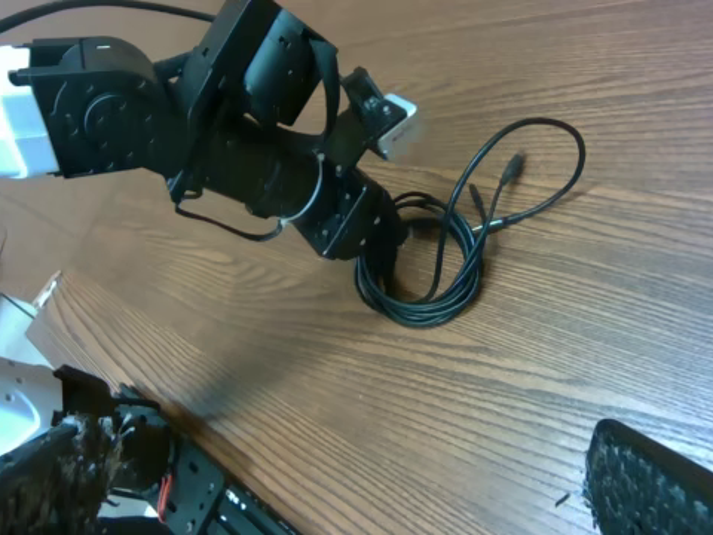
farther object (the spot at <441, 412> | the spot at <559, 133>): The spot at <559, 133>
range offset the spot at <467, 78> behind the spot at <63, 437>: 47.2 centimetres
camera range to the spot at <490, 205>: 45.5 centimetres
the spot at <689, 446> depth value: 29.6 centimetres
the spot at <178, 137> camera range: 27.8 centimetres
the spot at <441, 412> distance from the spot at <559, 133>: 27.9 centimetres
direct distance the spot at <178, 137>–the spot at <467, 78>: 38.4 centimetres
